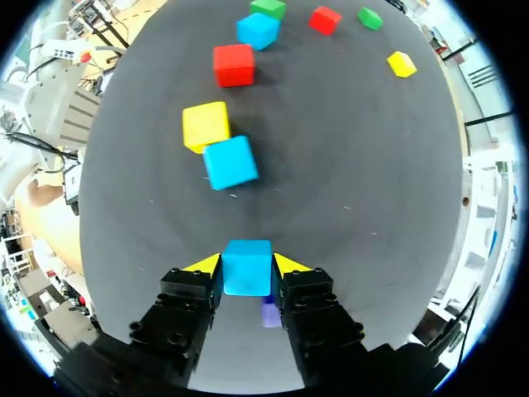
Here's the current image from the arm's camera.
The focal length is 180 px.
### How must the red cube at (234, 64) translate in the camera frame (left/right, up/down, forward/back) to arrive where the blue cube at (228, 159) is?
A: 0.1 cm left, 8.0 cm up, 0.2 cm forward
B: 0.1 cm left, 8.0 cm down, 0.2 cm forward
B

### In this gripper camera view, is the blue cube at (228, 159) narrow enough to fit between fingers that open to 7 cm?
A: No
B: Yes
B

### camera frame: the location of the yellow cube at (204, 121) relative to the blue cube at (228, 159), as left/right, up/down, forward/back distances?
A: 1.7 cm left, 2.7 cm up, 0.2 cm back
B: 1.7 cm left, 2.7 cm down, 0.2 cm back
A

